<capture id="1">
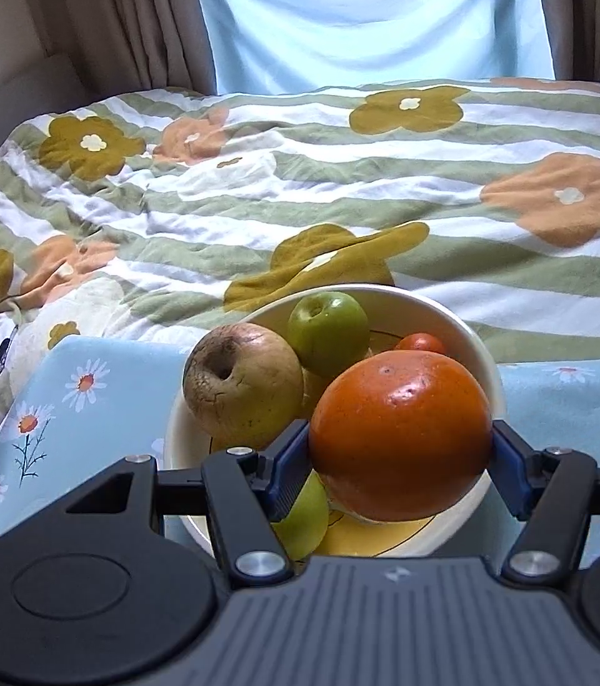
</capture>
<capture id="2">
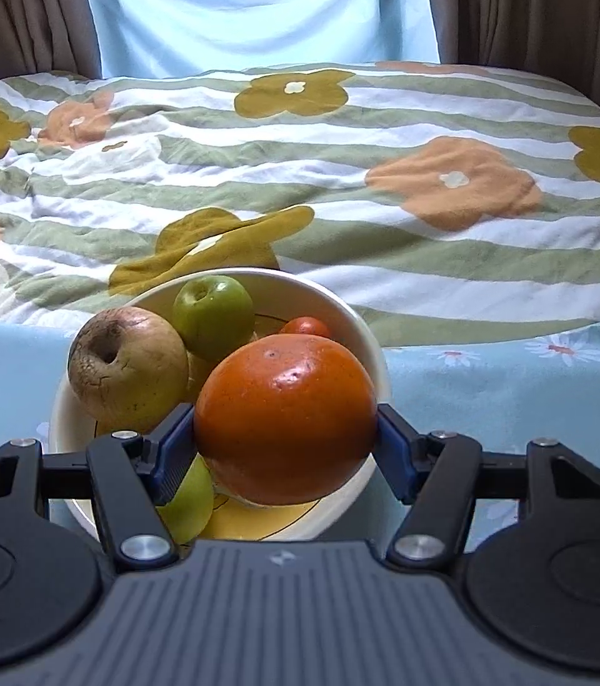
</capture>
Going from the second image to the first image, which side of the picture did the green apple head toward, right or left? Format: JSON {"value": "right"}
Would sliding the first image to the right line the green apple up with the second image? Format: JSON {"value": "no"}
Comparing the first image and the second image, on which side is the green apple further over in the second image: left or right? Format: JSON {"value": "left"}
